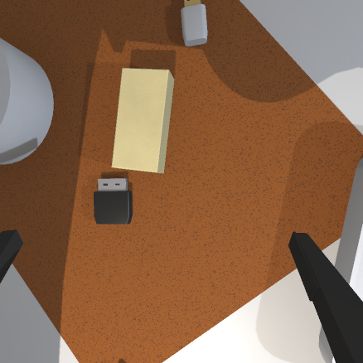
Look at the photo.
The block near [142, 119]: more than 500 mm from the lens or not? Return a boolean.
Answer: false
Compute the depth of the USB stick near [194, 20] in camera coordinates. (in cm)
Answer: Around 21.1 cm.
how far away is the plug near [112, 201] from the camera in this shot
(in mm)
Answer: 221 mm.
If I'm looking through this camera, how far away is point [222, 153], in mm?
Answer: Its depth is about 215 mm.
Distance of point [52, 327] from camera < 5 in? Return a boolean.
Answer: false
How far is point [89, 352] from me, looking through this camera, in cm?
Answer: The depth is 23.2 cm.
